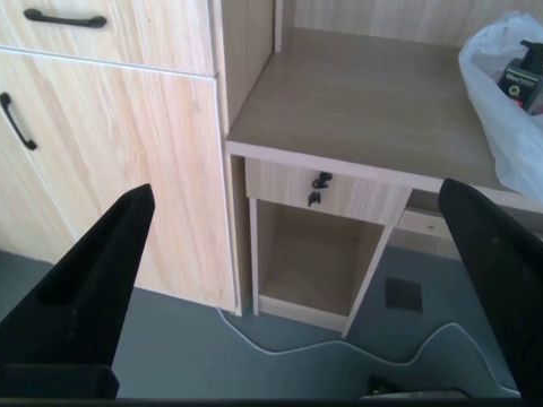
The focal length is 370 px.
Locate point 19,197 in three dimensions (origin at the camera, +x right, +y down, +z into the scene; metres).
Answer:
(-0.567, -0.014, 0.811)

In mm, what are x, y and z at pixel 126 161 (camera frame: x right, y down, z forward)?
(-258, -75, 647)

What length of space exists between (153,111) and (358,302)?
23.88 inches

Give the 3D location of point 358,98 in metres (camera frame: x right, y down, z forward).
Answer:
(0.152, -0.184, 0.659)

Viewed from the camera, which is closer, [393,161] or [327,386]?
[393,161]

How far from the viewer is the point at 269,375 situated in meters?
0.927

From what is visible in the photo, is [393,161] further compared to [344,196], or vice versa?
[344,196]

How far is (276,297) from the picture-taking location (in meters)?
0.955

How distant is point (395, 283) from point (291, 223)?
0.349 meters

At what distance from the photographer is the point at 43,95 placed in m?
0.583

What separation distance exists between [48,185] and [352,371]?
83.7 cm

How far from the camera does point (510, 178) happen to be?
524 mm

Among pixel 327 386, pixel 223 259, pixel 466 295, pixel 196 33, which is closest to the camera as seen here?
pixel 196 33

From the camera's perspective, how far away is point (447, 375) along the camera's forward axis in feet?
3.073

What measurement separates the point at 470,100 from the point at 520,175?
0.212m

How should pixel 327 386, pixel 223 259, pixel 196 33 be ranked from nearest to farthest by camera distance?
1. pixel 196 33
2. pixel 223 259
3. pixel 327 386

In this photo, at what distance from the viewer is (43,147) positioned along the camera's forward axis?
2.194ft

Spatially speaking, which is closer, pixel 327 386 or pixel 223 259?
pixel 223 259

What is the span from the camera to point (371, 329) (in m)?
1.002

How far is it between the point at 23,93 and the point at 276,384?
2.712 feet

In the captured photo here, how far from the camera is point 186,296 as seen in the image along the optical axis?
96.0cm

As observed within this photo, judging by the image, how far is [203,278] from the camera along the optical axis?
87.6 cm

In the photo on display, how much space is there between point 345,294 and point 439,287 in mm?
313
